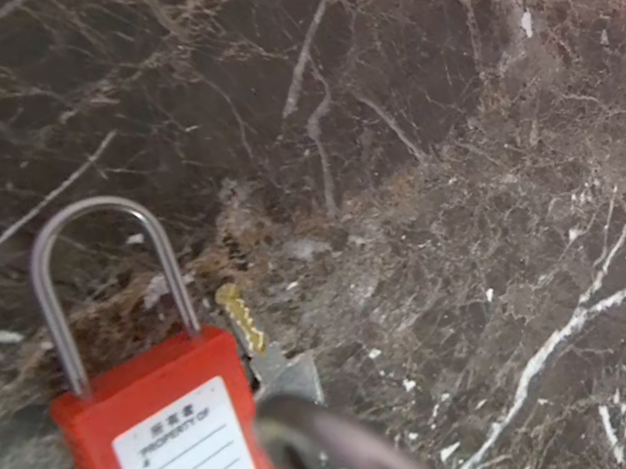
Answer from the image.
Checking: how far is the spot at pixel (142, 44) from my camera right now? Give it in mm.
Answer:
191 mm.
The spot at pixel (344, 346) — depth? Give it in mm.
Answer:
228 mm.
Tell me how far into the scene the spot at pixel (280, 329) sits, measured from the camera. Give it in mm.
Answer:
216 mm.
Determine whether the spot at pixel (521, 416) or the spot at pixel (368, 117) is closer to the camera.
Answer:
The spot at pixel (368, 117).
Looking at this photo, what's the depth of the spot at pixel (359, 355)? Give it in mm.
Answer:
231 mm.
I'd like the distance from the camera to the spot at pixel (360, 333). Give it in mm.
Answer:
231 mm.
